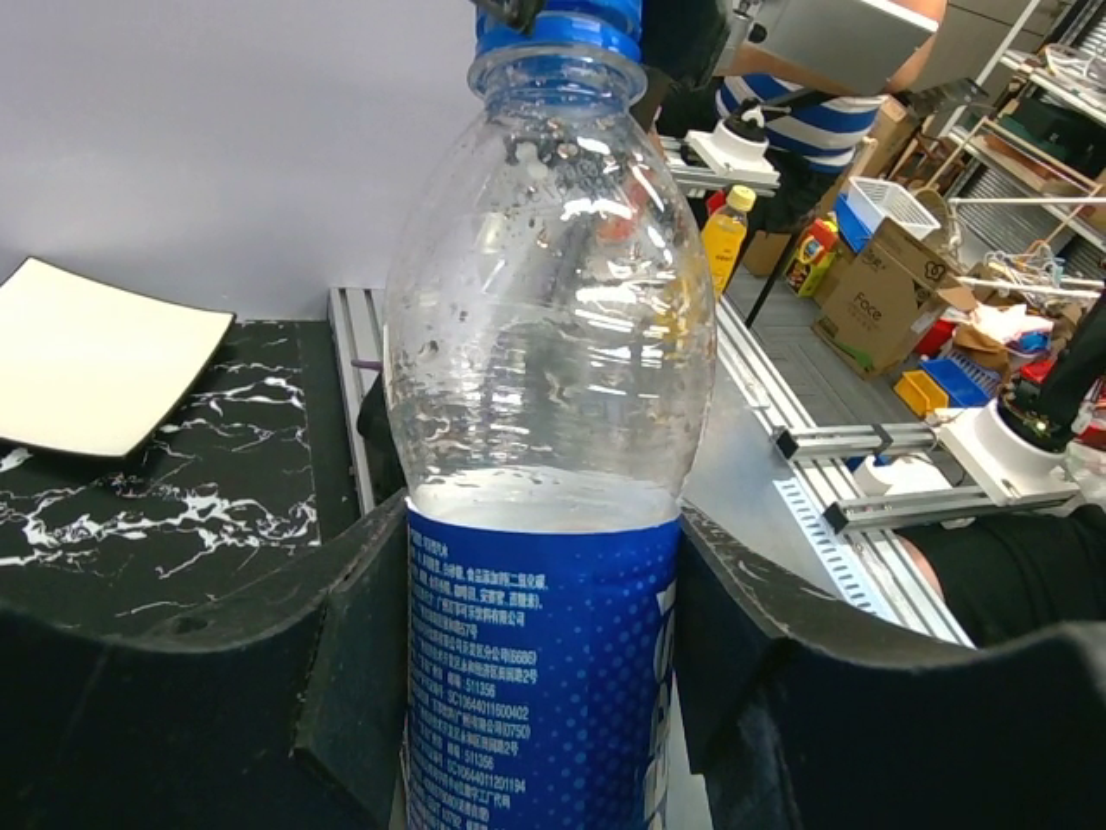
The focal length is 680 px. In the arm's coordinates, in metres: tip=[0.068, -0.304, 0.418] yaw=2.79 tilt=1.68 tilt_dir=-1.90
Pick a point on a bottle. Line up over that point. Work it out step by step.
Bottle: at (550, 315)
Spot straight below the gripper: (546, 508)
Gap right in the picture: about -0.013 m
Gap up in the picture: about -0.011 m, after correcting for the viewing angle (in raw pixels, the point is above the landing spot)
Picture right, in the arm's axes = (cos(yaw), sin(yaw)) = (cos(2.79), sin(2.79)) = (-0.939, 0.344)
Picture up, in the arm's axes = (-sin(yaw), cos(yaw)) = (-0.344, -0.939)
Move = gap right * picture right + gap up * picture up = -0.013 * (-0.939, 0.344) + (-0.011) * (-0.344, -0.939) = (0.016, 0.006) m
New position = tip + move = (0.068, -0.304) + (0.016, 0.006) = (0.084, -0.298) m
Length of the move = sqrt(0.016^2 + 0.006^2) = 0.017 m
Lined up to begin with (within 0.02 m)? 0.017 < 0.02, so yes
